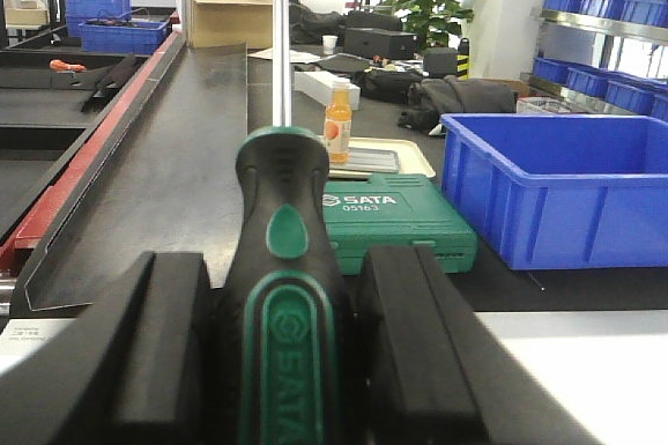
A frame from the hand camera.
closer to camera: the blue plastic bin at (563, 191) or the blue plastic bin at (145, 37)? the blue plastic bin at (563, 191)
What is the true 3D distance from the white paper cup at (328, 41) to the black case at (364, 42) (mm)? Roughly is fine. 198 mm
